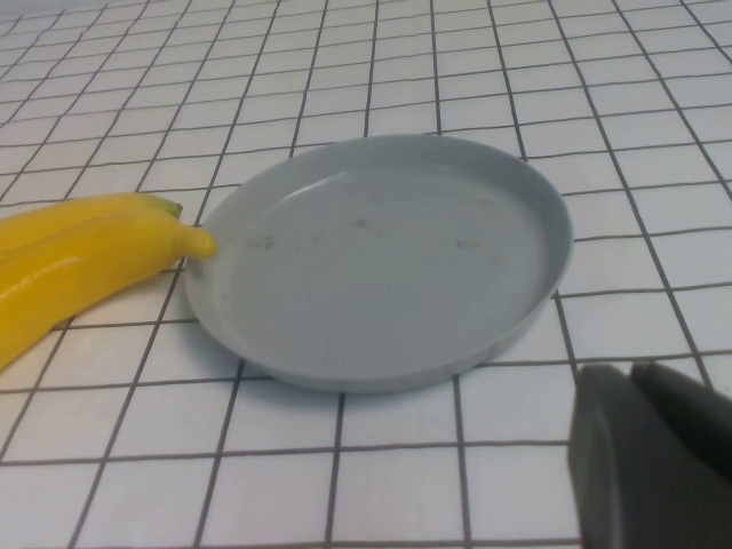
> Estimate how far from the lens the point at (636, 42) is.
Options: 0.868 m | 0.504 m
0.504 m
> depth from camera for the point at (446, 533)
Options: 0.166 m | 0.245 m
0.245 m
> depth from camera for the point at (88, 459)
Options: 0.294 m | 0.180 m
0.294 m
